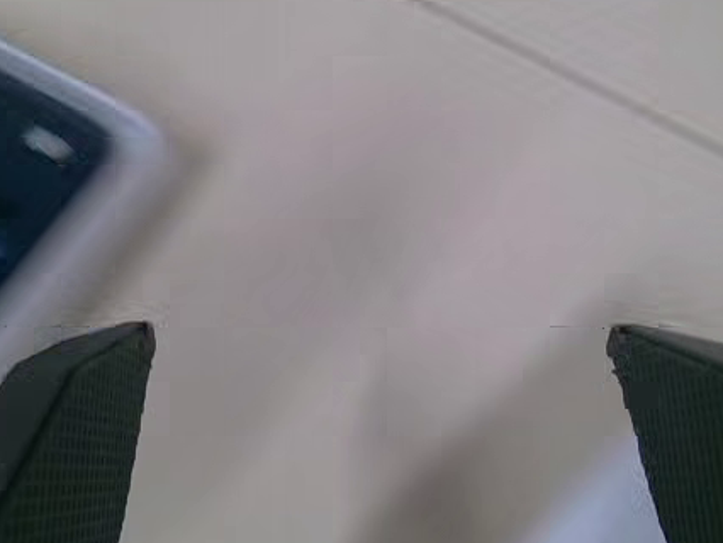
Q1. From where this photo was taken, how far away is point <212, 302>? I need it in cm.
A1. around 16.5 centimeters

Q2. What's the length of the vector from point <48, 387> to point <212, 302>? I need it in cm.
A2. around 9.7 centimeters

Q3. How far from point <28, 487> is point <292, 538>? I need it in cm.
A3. around 9.5 centimeters

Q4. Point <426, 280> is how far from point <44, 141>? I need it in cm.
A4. around 10.8 centimeters

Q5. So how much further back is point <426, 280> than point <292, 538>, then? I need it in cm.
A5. around 2.5 centimeters

